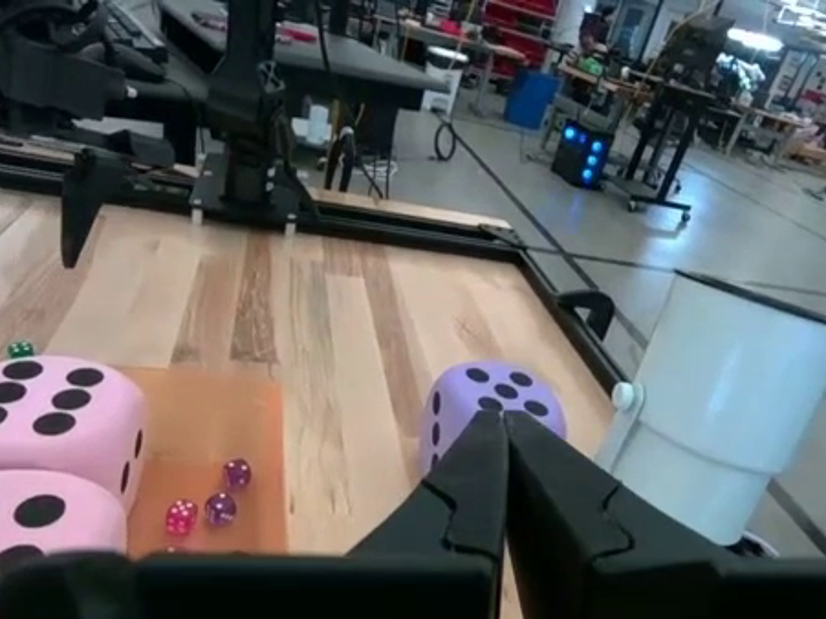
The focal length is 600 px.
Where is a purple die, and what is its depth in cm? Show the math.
Position in the image: (478, 385)
Opposite edges: (422, 424), (550, 391)
Size in pixels = sqrt((550 - 422)^2 + (424 - 391)^2) = 132 px
Physical size: about 9.4 cm
Distance from the camera = focal length * physical size / size in pixels = 600 * 9.4 / 132 = 42.7 cm
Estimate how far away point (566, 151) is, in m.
4.850
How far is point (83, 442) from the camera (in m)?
0.278
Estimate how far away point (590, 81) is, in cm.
489.0
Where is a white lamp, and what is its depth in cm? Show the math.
Position in the image: (744, 356)
Opposite edges: (643, 360), (798, 442)
Size in pixels = sqrt((798 - 643)^2 + (442 - 360)^2) = 175 px
Physical size: about 10.0 cm
Distance from the camera = focal length * physical size / size in pixels = 600 * 10.0 / 175 = 34.3 cm
